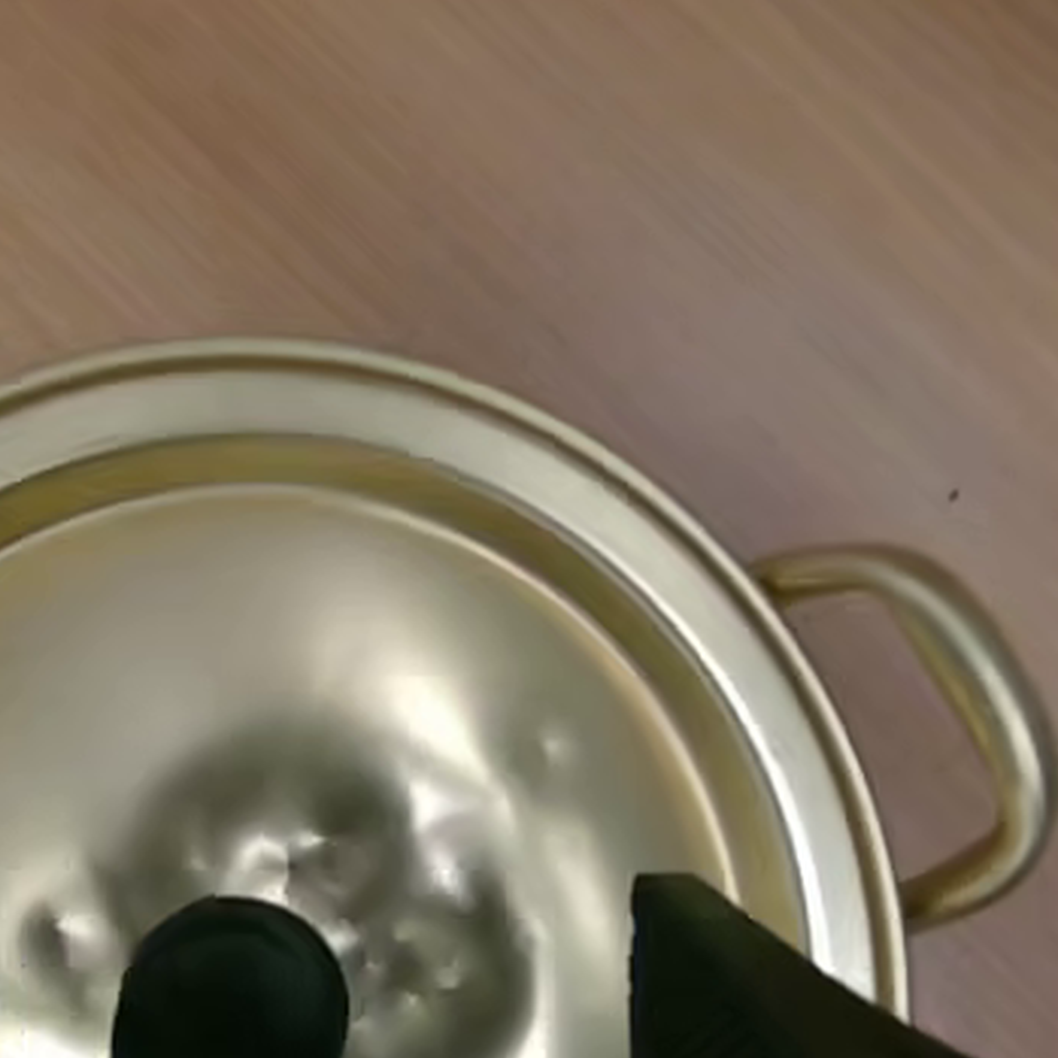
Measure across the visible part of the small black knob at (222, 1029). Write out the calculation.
Actual size ~ 2.5 cm
Edge pixels: (113, 1029), (347, 1029)
Size in pixels = 347 - 113 = 234 px
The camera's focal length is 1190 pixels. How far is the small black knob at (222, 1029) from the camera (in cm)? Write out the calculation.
Distance from the camera = focal length * actual size / size in pixels = 1190 * 2.5 / 234 = 12.7 cm
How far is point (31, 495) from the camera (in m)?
0.156
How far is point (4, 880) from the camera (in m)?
0.151
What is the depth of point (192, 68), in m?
0.252
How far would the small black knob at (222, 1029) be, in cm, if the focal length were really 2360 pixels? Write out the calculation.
Distance from the camera = focal length * actual size / size in pixels = 2360 * 2.5 / 234 = 25.2 cm
